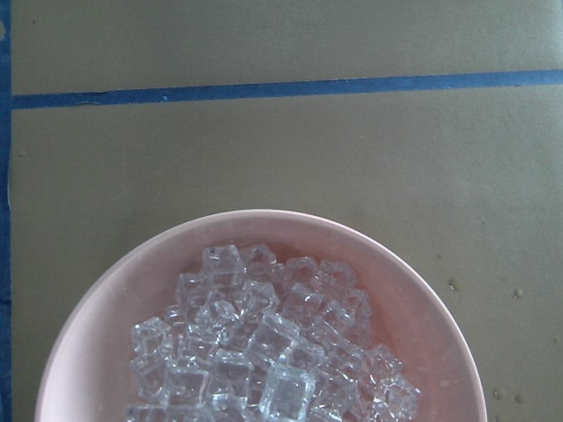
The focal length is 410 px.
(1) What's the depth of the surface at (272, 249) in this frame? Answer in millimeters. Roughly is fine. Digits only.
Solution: 245
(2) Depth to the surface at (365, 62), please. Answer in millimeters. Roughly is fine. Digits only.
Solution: 295
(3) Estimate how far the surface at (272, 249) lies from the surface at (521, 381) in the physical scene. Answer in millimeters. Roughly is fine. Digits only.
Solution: 199
